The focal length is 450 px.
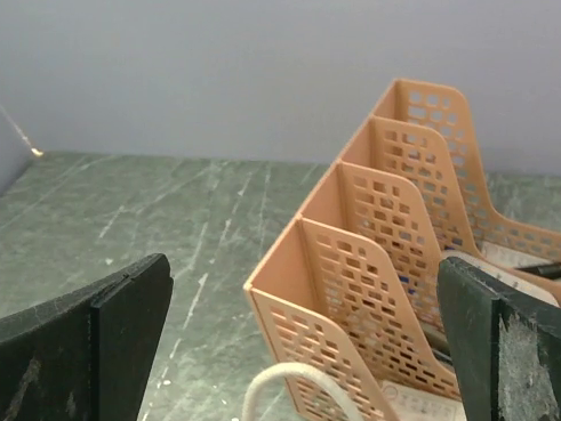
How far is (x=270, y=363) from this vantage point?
1.961 feet

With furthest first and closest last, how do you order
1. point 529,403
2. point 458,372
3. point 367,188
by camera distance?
point 367,188
point 458,372
point 529,403

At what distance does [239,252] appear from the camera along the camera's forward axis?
0.739 meters

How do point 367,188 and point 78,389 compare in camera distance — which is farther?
point 367,188

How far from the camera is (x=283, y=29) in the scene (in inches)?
27.05

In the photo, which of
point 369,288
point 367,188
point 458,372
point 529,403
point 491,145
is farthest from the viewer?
point 491,145

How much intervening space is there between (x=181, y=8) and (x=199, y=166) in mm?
302

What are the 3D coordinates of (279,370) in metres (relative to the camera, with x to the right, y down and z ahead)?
(0.000, 0.117, 0.330)

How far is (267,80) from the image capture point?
0.760 meters

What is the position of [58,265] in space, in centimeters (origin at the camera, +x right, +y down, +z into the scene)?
(-37.2, 9.3, 79.0)

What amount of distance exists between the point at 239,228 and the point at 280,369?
460 millimetres

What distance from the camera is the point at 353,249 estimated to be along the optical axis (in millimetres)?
384

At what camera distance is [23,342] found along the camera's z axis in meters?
0.077

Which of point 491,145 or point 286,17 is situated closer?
point 286,17

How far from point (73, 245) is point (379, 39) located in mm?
620

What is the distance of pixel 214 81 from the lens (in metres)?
0.791

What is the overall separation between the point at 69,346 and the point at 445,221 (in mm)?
501

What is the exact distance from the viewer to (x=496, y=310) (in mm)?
100

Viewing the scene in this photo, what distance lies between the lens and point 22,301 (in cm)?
74.9

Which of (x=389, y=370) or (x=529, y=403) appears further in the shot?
(x=389, y=370)

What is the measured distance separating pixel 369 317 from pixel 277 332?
0.115m

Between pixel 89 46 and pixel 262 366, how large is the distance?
2.029 ft

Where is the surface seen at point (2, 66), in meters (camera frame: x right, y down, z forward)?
(-0.526, -0.274, 0.896)
